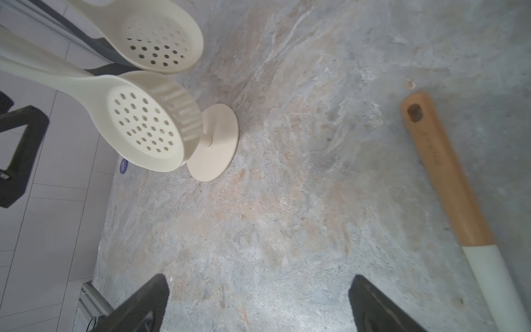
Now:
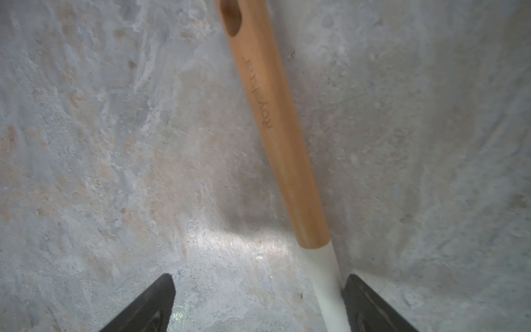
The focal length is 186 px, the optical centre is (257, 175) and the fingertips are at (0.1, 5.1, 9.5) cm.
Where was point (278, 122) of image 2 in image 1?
[447, 162]
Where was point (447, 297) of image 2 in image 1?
out of view
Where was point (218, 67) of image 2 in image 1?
[386, 139]
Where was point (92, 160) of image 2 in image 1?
[289, 187]
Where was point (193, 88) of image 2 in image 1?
[368, 150]
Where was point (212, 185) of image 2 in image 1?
[376, 205]
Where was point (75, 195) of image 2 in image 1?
[271, 207]
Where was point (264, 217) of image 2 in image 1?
[421, 228]
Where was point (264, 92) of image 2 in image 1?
[436, 147]
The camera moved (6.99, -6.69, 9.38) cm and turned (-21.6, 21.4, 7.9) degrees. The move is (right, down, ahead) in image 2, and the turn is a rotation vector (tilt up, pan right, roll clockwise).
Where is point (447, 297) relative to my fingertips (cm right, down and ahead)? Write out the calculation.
Same point in image 1: out of view, so can't triangulate
Estimated depth ≈ 9.7 cm
Right of the camera ≈ 10.0 cm
Down from the camera ≈ 5.9 cm
From the fingertips = (right, down, depth) - fingertips = (10.0, 5.9, 9.7) - (0.1, 5.1, 9.5) = (9.9, 0.8, 0.2) cm
Between the fingers? no
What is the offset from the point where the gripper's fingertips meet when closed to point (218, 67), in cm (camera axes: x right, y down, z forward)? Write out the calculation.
Same point in image 1: (386, 139)
Lens distortion: small
Without the rotation = (386, 139) rotated by (21.6, -21.4, -7.9) degrees = (302, 56)
Disparity in x = 302 - 218 = 84 px
Pixels from centre = 302 - 257 = 45 px
Depth = (focal length * move right - pixels from centre * move ahead) / disparity = (186 * 6.99 - 45 * 9.38) / 84 = (1300.14 - 422.1) / 84 = 878.04 / 84 = 10.5 cm
Right of the camera ≈ -2.2 cm
Down from the camera ≈ -5.7 cm
From the fingertips = (right, down, depth) - fingertips = (-2.2, -5.7, 10.5) - (0.1, 5.1, 9.5) = (-2.3, -10.8, 1.0) cm
Between the fingers? no
